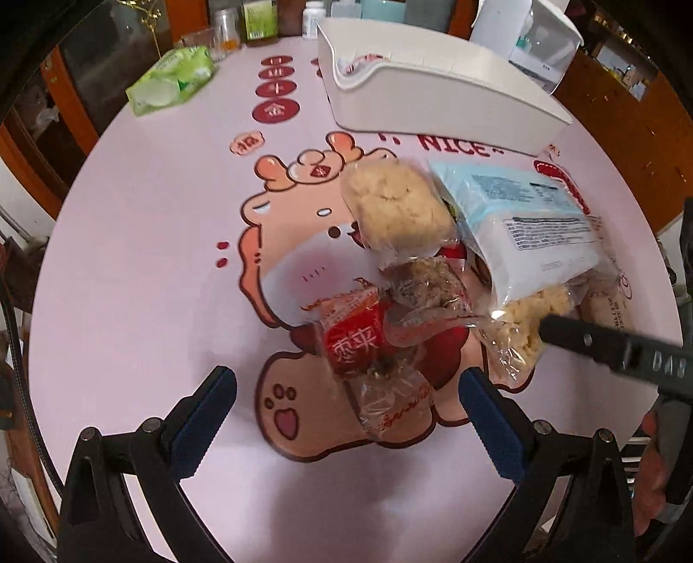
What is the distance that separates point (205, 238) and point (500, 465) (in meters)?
0.216

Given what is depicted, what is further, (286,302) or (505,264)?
(286,302)

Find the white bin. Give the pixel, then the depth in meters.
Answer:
(432,98), 0.191 meters

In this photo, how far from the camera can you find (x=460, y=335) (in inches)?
6.60

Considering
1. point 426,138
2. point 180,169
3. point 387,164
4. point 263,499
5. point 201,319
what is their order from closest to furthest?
point 263,499 → point 201,319 → point 387,164 → point 180,169 → point 426,138

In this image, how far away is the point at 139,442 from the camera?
52 mm

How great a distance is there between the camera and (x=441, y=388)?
0.154 meters

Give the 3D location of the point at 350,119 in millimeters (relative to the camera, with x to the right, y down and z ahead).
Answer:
(5, -166, 216)

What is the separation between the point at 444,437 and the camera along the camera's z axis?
143 mm

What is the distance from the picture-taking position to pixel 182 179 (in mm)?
198

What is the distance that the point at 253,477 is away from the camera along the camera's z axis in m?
0.126

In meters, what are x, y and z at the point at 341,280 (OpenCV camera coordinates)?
(-0.002, -0.008, 0.174)

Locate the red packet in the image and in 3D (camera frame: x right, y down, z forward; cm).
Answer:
(354, 341), at (0.5, 2.4, 13.1)

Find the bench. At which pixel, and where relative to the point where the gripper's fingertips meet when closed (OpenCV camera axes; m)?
(144, 260), offset (-0.160, -0.062, 0.037)

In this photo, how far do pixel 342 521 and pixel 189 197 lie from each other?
0.882 ft

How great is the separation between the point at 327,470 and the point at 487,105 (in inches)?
13.40

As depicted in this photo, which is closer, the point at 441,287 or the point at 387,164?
the point at 441,287

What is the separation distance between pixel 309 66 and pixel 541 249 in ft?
1.338

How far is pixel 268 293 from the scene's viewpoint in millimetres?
167

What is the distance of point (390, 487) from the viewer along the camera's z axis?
0.427 ft
